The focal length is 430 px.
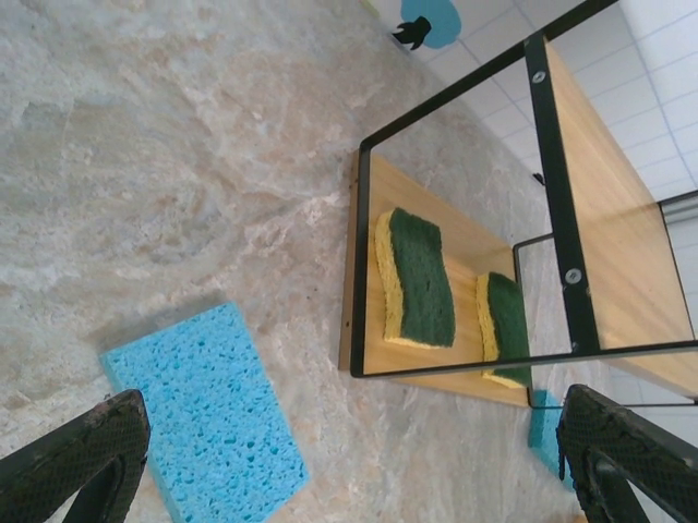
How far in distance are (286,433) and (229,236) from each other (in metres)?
0.128

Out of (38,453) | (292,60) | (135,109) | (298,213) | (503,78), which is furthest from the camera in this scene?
(503,78)

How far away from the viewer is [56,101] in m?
0.224

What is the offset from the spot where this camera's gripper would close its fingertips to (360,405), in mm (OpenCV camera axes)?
(8, 74, 227)

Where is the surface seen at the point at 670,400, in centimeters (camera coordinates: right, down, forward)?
(56.5, 24.0, 74.1)

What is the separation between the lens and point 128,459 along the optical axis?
3.43 inches

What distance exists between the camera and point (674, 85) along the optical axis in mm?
572

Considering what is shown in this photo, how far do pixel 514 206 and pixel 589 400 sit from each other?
1.928ft

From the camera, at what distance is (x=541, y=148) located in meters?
0.240

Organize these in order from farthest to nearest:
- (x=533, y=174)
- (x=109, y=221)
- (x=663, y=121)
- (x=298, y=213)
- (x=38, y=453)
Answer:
(x=533, y=174)
(x=663, y=121)
(x=298, y=213)
(x=109, y=221)
(x=38, y=453)

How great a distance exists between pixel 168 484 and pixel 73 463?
158 millimetres

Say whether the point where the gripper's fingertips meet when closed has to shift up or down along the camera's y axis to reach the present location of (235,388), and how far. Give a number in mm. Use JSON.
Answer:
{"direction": "down", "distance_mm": 38}

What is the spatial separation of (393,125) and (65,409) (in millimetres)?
295

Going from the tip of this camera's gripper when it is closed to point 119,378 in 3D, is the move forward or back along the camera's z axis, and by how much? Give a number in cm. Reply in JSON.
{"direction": "forward", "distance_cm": 10.6}

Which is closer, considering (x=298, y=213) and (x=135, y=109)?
(x=135, y=109)

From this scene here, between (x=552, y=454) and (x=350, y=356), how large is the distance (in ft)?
1.112

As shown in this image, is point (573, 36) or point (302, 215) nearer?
point (302, 215)

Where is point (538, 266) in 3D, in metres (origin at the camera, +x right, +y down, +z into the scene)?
(0.284, 0.004, 0.634)

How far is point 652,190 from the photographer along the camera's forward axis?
2.551ft

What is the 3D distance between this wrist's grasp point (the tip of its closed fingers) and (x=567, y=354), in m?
0.149

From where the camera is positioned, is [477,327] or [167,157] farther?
[477,327]

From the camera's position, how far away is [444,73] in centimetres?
58.1

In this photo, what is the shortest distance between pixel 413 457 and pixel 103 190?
0.298m

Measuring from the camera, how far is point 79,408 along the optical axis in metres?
0.199

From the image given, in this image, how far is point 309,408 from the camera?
0.289m

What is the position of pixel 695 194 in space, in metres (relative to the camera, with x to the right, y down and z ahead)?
(0.636, -0.127, 0.773)

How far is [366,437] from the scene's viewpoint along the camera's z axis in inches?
12.57
